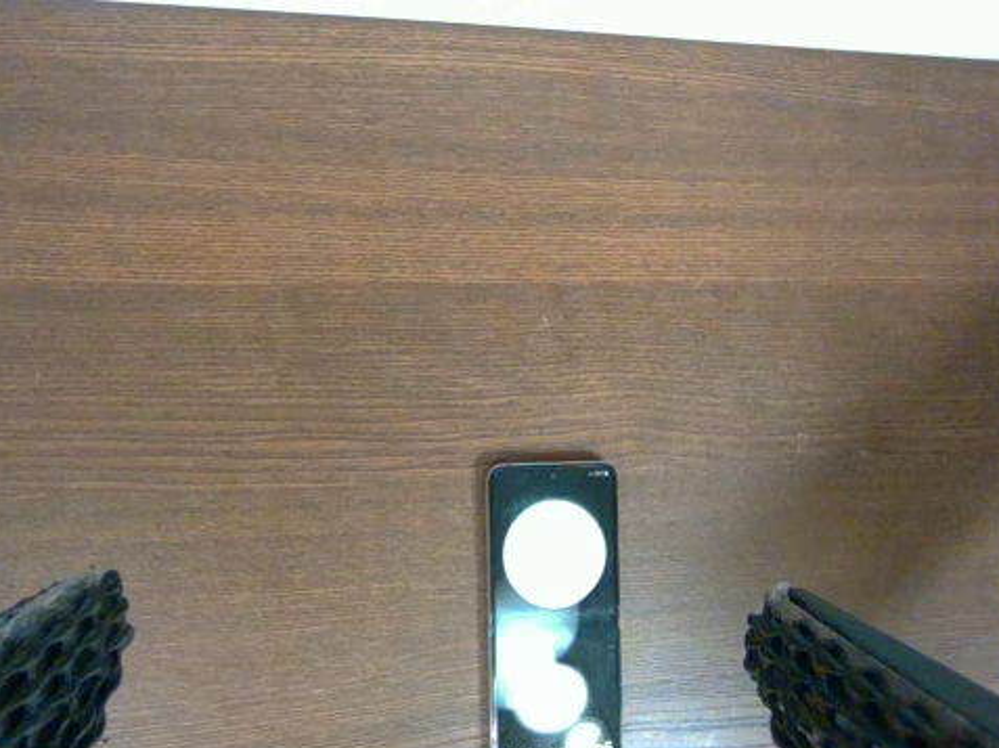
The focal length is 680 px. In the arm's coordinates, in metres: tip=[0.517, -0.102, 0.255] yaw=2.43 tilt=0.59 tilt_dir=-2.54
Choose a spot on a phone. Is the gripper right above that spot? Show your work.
Phone: pixel (551, 526)
Spot straight below the gripper: (363, 499)
Offset right in the image ≈ 0.100 m
Offset up in the image ≈ -0.014 m
Image right, in the arm's axes = (cos(yaw), sin(yaw)) = (cos(2.43), sin(2.43)) = (-0.757, 0.653)
Image up, in the arm's axes = (-sin(yaw), cos(yaw)) = (-0.653, -0.757)
Move = offset right * image right + offset up * image up = 0.100 * (-0.757, 0.653) + (-0.014) * (-0.653, -0.757) = (-0.067, 0.076) m
New position = tip + move = (0.517, -0.102) + (-0.067, 0.076) = (0.450, -0.026) m
Distance to move = sqrt((-0.067)^2 + 0.076^2) = 0.101 m
Lined up (within 0.02 m)? 0.101 >= 0.02, so no
